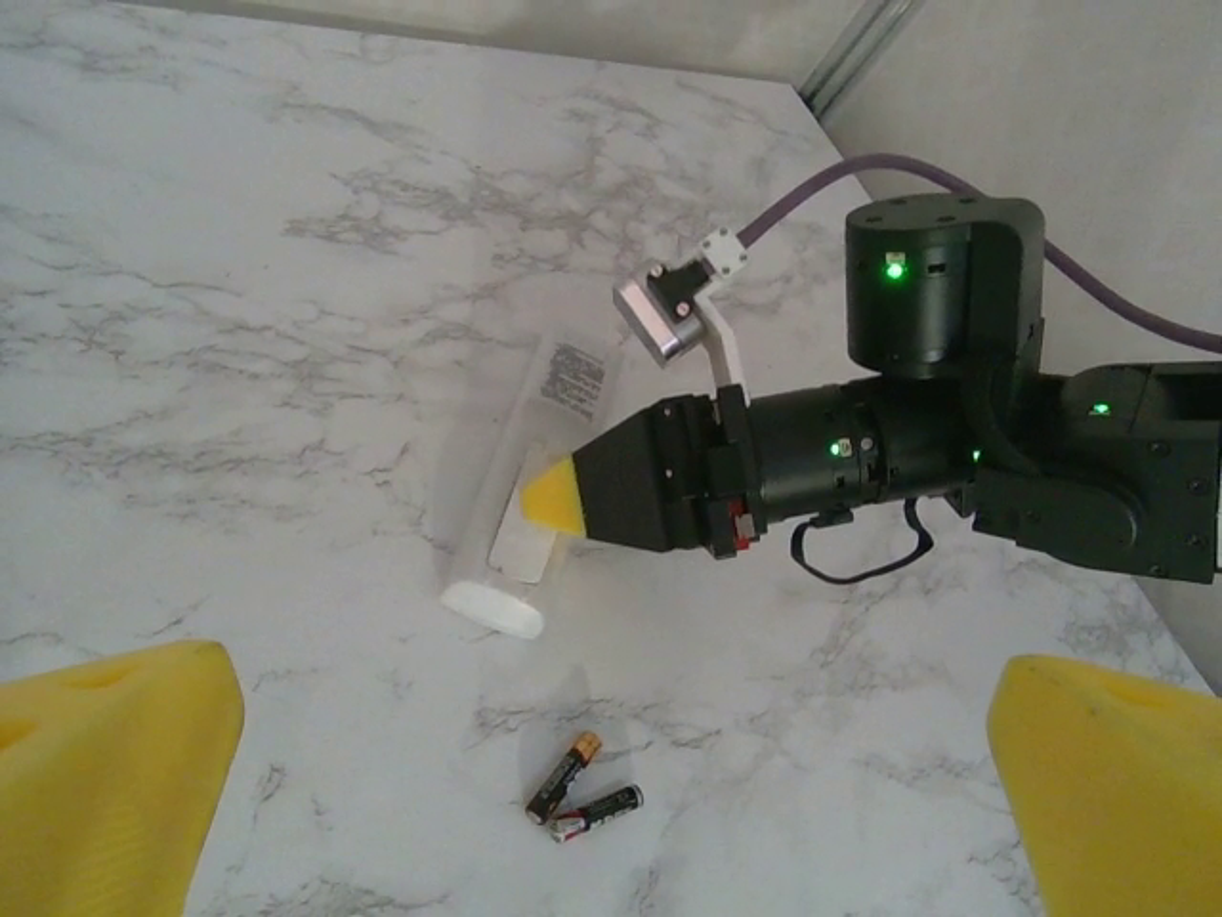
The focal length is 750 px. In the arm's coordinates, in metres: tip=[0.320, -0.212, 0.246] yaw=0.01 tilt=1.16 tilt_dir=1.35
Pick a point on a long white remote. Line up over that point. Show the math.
Long white remote: at (545, 411)
Where the gripper would land: (324, 850)
Offset right in the picture: about 0.066 m
Offset up in the picture: about 0.212 m
Picture right, in the arm's axes = (cos(yaw), sin(yaw)) = (cos(0.01), sin(0.01)) = (1.000, 0.010)
Picture up, in the arm's axes = (-sin(yaw), cos(yaw)) = (-0.010, 1.000)
Move = offset right * picture right + offset up * picture up = 0.066 * (1.000, 0.010) + 0.212 * (-0.010, 1.000) = (0.064, 0.213) m
Goal = tip + move = (0.320, -0.212) + (0.064, 0.213) = (0.384, 0.001) m
Length of the move = sqrt(0.064^2 + 0.213^2) = 0.222 m
Lined up to begin with (within 0.02 m)? 0.222 >= 0.02, so no
